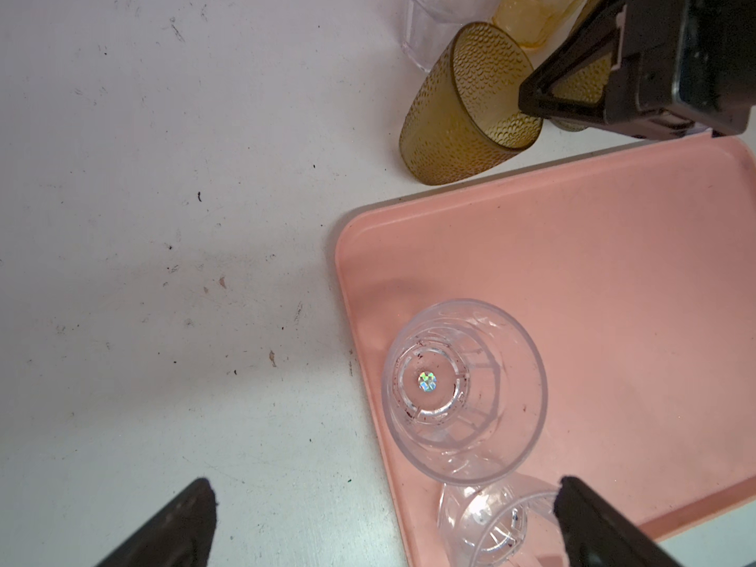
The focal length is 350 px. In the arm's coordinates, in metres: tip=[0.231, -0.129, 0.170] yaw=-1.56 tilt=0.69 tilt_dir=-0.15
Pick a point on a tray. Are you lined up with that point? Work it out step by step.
Tray: pixel (632, 250)
Spot straight below the gripper: (355, 427)
Gap right in the picture ≈ 0.227 m
Gap up in the picture ≈ 0.128 m
Picture right, in the arm's axes = (cos(yaw), sin(yaw)) = (cos(-1.56), sin(-1.56)) = (0.011, -1.000)
Picture up, in the arm's axes = (-sin(yaw), cos(yaw)) = (1.000, 0.011)
Move = gap right · picture right + gap up · picture up = 0.227 · (0.011, -1.000) + 0.128 · (1.000, 0.011) = (0.130, -0.226) m
Target = tip + move = (0.231, -0.129) + (0.130, -0.226) = (0.361, -0.355) m
Length of the move = √(0.130² + (-0.226)²) = 0.261 m
Lined up (within 0.02 m)? 0.261 ≥ 0.02, so no
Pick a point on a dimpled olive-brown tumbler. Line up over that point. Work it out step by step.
Dimpled olive-brown tumbler: pixel (468, 128)
Spot straight below the gripper: (355, 427)
Gap right in the picture ≈ 0.060 m
Gap up in the picture ≈ 0.164 m
Picture right, in the arm's axes = (cos(yaw), sin(yaw)) = (cos(-1.56), sin(-1.56)) = (0.011, -1.000)
Picture up, in the arm's axes = (-sin(yaw), cos(yaw)) = (1.000, 0.011)
Move = gap right · picture right + gap up · picture up = 0.060 · (0.011, -1.000) + 0.164 · (1.000, 0.011) = (0.165, -0.058) m
Target = tip + move = (0.231, -0.129) + (0.165, -0.058) = (0.396, -0.187) m
Length of the move = √(0.165² + (-0.058)²) = 0.175 m
Lined up before moving (within 0.02 m)? 0.175 ≥ 0.02, so no
